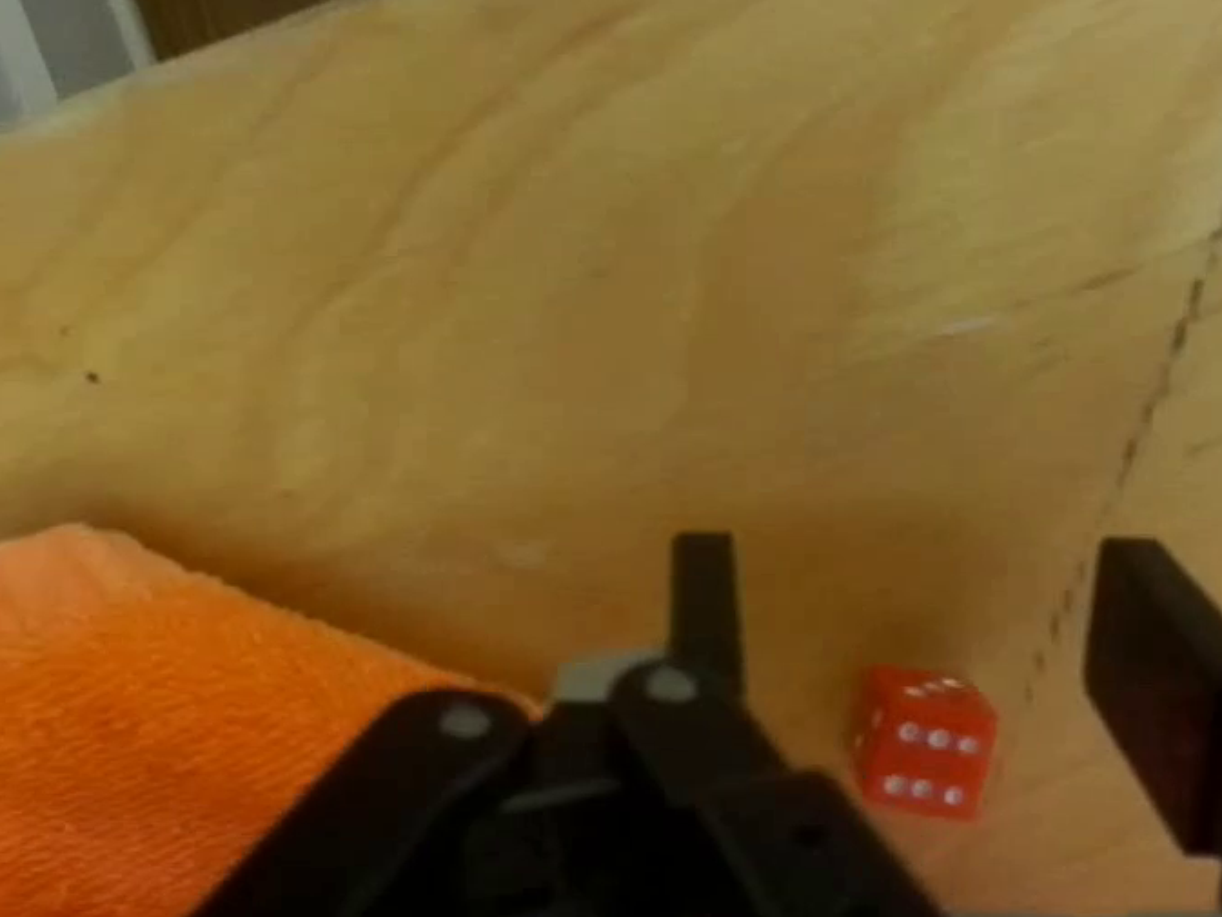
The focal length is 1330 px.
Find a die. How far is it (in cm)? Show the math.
Location: (930, 745)
Opposite edges: (854, 731), (994, 755)
Span in the image = √((994 - 854)² + (755 - 731)²) = 142 px
Actual span ≈ 1.8 cm
Distance = focal length · actual span / span in the image = 1330 · 1.8 / 142 = 16.9 cm
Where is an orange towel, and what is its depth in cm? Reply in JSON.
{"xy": [44, 767], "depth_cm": 17.1}
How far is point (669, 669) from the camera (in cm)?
12.6
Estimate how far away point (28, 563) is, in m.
0.16
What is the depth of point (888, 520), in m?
0.18
